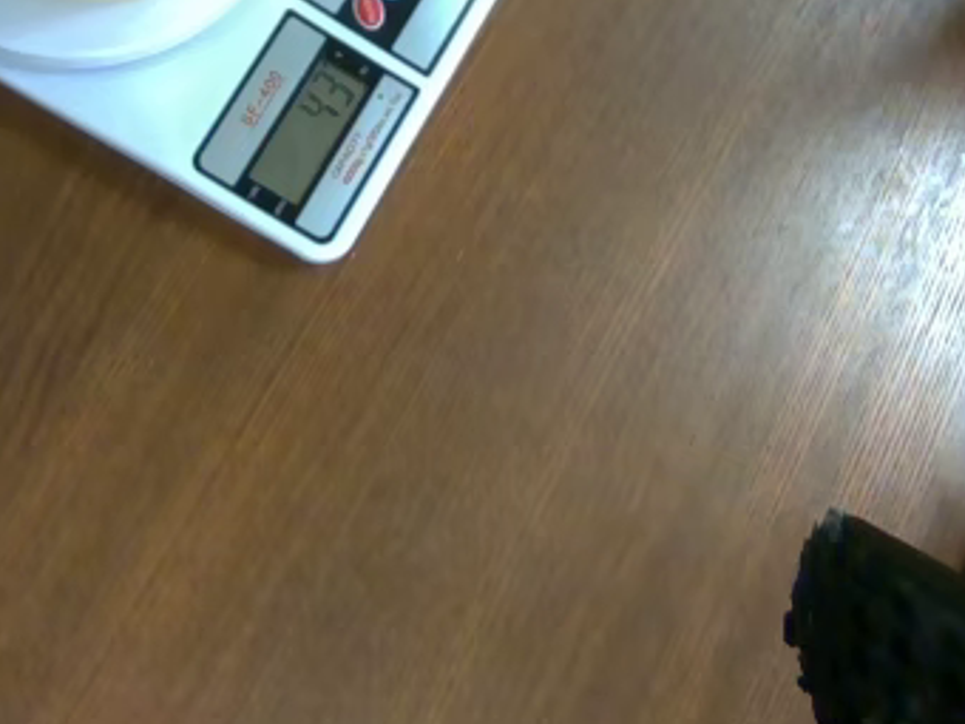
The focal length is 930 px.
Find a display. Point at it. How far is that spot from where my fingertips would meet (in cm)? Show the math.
Where the fingertips would meet: at (375, 558), depth ~ 9.5 cm
Display: at (322, 112), depth ~ 32.9 cm
Ahead = object depth - fingertip depth = 32.9 - 9.5 = 23.4 cm
Right of the fingertips ~ -2.1 cm
Down from the fingertips ~ -7.6 cm
Distance = sqrt(ahead**2 + right**2 + down**2) = sqrt(23.4**2 + (-2.1)**2 + (-7.6)**2) = 24.7 cm
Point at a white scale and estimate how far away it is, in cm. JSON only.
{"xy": [259, 78], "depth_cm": 32.7}
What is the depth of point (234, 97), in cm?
32.4
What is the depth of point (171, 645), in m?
0.306
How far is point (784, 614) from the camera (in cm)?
32.2
